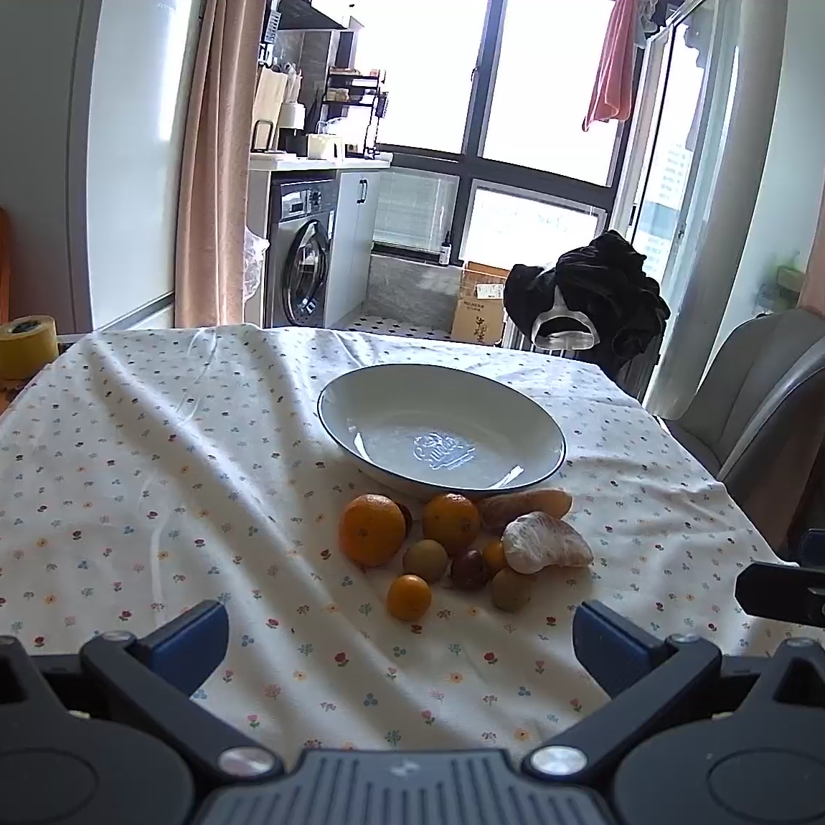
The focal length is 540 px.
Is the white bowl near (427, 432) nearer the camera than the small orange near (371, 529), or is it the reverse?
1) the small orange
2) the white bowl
1
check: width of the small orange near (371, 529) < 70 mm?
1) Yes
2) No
1
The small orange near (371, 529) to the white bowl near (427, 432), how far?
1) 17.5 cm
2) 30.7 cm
1
